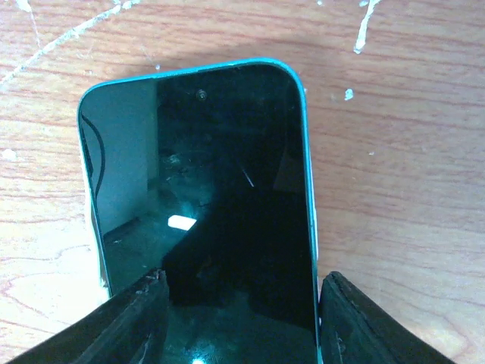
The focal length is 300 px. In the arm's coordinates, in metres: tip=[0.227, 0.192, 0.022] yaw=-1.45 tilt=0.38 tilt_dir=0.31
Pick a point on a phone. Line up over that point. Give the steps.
Phone: pixel (204, 167)
Spot straight below the gripper: (247, 279)
Error right in the picture ≈ -0.013 m
Error up in the picture ≈ 0.037 m
Picture right, in the arm's axes = (cos(yaw), sin(yaw)) = (cos(-1.45), sin(-1.45)) = (0.121, -0.993)
Picture up, in the arm's axes = (-sin(yaw), cos(yaw)) = (0.993, 0.121)
Move = error right × picture right + error up × picture up = -0.013 × (0.121, -0.993) + 0.037 × (0.993, 0.121) = (0.035, 0.017) m
Goal = tip + move = (0.227, 0.192) + (0.035, 0.017) = (0.262, 0.209) m
Distance to move = √(0.035² + 0.017²) = 0.039 m
Lined up to begin with (within 0.02 m)? 0.039 ≥ 0.02, so no
